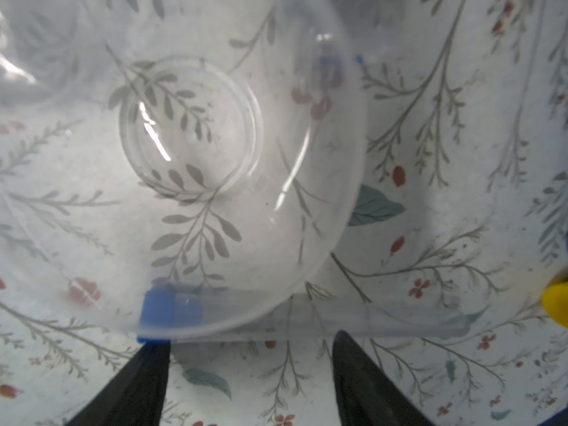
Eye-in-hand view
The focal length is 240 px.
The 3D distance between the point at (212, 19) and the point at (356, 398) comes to 115mm.
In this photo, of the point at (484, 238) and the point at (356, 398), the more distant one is the point at (484, 238).
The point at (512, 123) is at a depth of 112mm.
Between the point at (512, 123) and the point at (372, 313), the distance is 98mm.
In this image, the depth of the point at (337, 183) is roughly 93mm.
